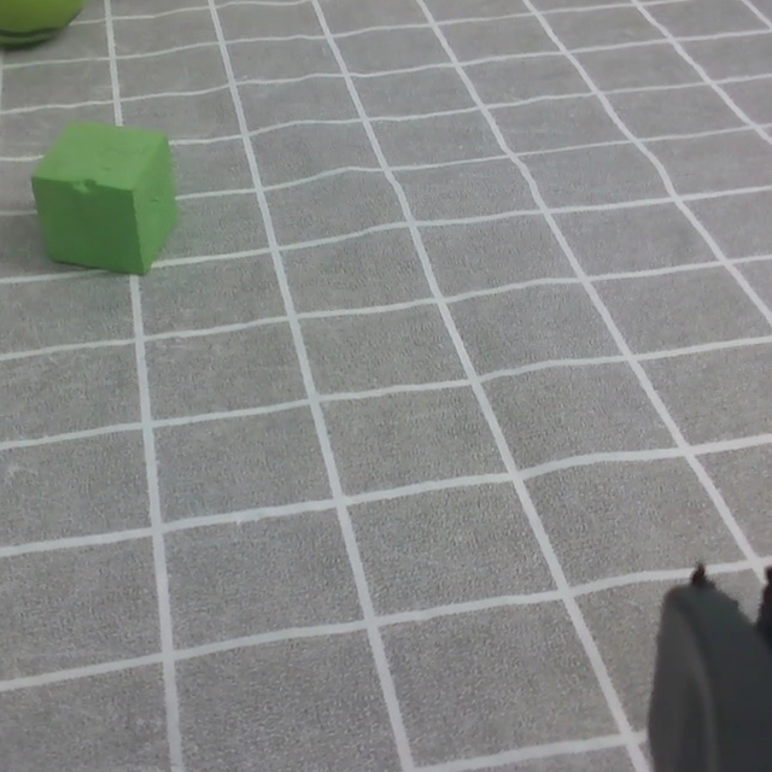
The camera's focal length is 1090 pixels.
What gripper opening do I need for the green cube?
2in.
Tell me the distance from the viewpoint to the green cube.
13in.
